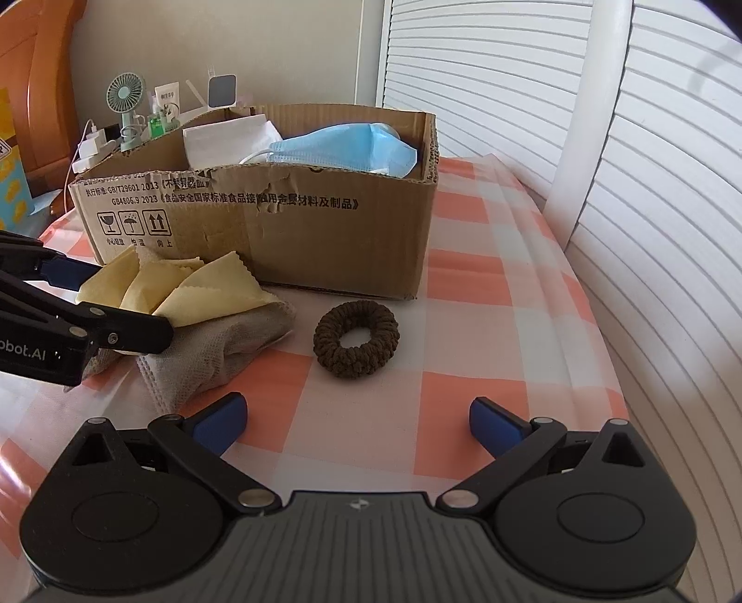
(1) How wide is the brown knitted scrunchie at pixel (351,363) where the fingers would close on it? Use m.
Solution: It measures about 0.045m.
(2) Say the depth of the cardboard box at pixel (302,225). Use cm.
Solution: Close to 17.6cm.
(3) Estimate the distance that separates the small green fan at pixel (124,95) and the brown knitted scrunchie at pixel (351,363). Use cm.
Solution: They're about 86.3cm apart.
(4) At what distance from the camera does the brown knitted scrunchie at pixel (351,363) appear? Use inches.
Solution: That's 6.3in.
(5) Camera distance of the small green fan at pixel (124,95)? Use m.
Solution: 0.540m, roughly.
